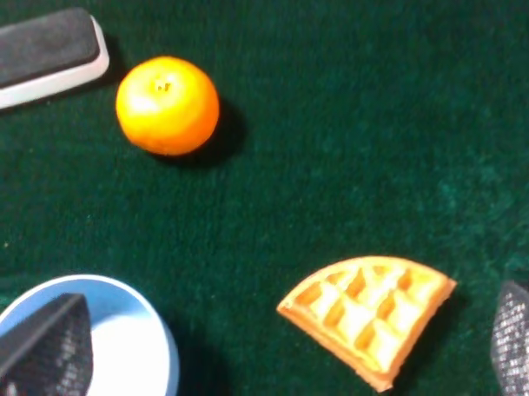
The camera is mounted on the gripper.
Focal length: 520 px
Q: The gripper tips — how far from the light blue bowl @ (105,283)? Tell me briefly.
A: Distance is 9.2 inches.
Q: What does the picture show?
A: It shows an orange fruit, a waffle wedge, a bowl and a dark and white object on a green cloth, with gripper fingers at the edges.
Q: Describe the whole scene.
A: A round orange fruit and a wedge of waffle lie on a dark green cloth. A white and pale blue bowl sits at the lower left, and a dark and white object with rounded corners is partly visible at the upper left. Dark, blurry gripper fingers show at the lower left and right edges.
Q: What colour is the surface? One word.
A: Green
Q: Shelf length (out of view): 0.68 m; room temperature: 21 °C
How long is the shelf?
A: The shelf is 0.68 m long.
